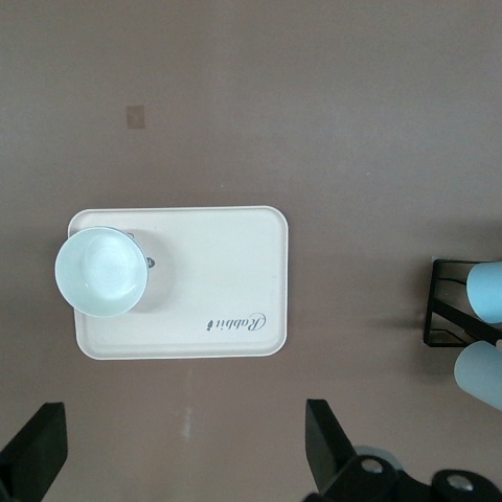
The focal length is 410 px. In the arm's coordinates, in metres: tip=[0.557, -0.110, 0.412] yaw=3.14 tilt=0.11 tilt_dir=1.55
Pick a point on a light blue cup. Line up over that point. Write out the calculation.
Light blue cup: at (101, 269)
Spot straight below the gripper: (206, 242)
Error right in the picture ≈ -0.147 m
Error up in the picture ≈ -0.031 m
Picture right, in the arm's axes = (cos(yaw), sin(yaw)) = (cos(3.14), sin(3.14)) = (-1.000, 0.002)
Picture up, in the arm's axes = (-sin(yaw), cos(yaw)) = (-0.002, -1.000)
Move = error right * picture right + error up * picture up = -0.147 * (-1.000, 0.002) + (-0.031) * (-0.002, -1.000) = (0.147, 0.031) m
New position = tip + move = (0.557, -0.110) + (0.147, 0.031) = (0.704, -0.079) m
Distance to move = sqrt(0.147^2 + 0.031^2) = 0.150 m
Lined up before the move (within 0.02 m)? 0.150 >= 0.02, so no
